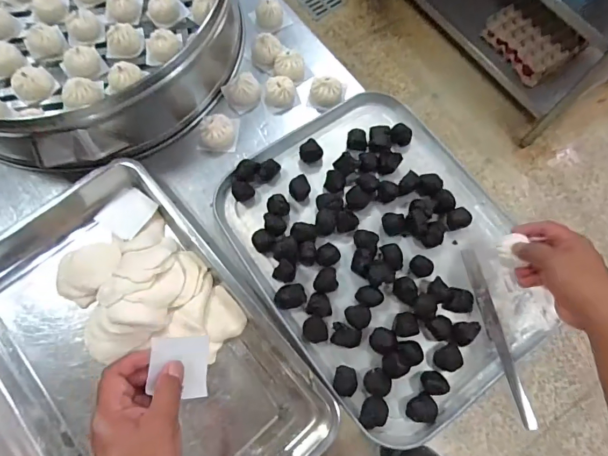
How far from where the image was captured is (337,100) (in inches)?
25.63

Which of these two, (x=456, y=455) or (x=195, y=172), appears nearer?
(x=195, y=172)

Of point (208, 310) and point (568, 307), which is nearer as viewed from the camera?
point (568, 307)

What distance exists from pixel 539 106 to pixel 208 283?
1423 millimetres

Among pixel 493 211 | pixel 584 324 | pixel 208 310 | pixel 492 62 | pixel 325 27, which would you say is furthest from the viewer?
pixel 325 27

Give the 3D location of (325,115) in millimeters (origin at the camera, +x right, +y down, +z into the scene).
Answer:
(36, -187, 650)

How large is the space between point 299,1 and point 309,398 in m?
1.772

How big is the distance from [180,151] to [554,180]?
1.527 m

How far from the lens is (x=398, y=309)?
1.778 ft

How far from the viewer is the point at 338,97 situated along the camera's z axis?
64.6cm

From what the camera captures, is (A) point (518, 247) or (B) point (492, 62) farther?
(B) point (492, 62)

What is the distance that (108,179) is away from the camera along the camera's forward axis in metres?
0.626

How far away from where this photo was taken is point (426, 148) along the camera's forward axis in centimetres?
62.6

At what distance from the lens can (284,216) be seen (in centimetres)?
57.4

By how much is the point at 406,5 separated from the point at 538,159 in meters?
0.916

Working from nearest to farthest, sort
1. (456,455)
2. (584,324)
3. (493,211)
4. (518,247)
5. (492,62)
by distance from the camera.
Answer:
(584,324), (518,247), (493,211), (456,455), (492,62)

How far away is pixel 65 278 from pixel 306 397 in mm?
373

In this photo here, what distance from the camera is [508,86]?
1511mm

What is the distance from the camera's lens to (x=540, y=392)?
4.238 ft

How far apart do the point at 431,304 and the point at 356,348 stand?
117mm

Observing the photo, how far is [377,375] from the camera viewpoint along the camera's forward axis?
502 millimetres

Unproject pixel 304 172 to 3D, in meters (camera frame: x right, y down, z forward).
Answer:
(0.001, -0.088, 0.614)

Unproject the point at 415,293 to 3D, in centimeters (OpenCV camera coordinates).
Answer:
(15.1, 8.9, 52.6)
